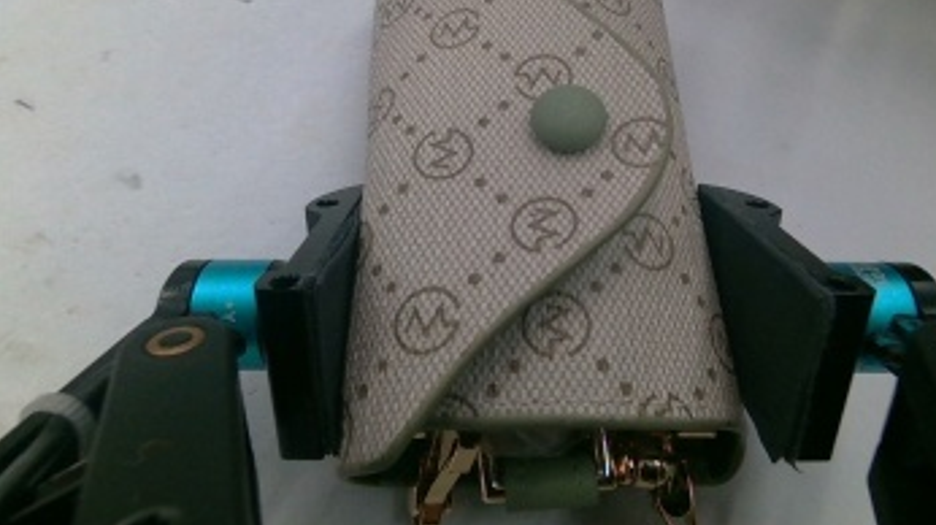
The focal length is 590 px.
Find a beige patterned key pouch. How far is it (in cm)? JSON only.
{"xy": [536, 339], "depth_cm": 7.0}
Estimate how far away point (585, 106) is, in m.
0.076
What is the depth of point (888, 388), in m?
0.103
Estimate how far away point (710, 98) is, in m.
0.138
